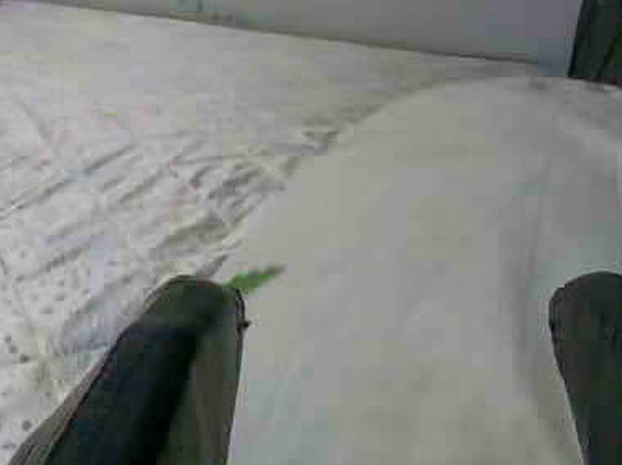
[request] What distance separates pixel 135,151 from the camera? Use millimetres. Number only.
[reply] 764
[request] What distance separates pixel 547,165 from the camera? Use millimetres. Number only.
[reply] 317
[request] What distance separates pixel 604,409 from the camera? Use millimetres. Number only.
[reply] 84
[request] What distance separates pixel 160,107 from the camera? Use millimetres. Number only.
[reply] 909
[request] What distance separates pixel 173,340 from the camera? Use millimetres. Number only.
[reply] 76
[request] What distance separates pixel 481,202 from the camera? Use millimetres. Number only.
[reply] 290
